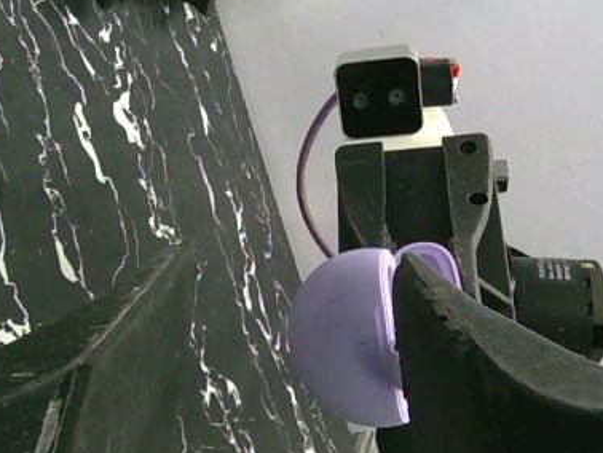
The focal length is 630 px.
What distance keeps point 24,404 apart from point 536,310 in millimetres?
309

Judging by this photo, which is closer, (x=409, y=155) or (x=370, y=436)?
(x=409, y=155)

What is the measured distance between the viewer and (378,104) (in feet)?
1.02

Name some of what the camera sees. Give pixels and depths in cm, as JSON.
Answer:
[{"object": "halves", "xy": [350, 340], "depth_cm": 17.0}]

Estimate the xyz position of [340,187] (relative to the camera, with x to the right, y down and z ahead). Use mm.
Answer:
(17, -18, 277)

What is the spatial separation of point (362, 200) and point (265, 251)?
1.151ft

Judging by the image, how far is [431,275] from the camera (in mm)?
125

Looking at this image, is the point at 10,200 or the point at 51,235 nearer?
the point at 10,200

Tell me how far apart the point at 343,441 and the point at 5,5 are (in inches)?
21.51

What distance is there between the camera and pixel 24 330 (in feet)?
1.00

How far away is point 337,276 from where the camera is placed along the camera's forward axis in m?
0.17

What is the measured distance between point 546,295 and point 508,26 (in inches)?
14.74

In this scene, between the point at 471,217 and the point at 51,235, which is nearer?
the point at 471,217

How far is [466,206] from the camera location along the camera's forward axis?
0.831 feet

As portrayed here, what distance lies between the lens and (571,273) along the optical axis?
33.5cm

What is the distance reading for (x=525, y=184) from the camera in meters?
0.64

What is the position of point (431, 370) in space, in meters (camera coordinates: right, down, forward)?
(0.022, 0.024, 0.106)

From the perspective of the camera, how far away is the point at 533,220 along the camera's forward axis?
0.65m
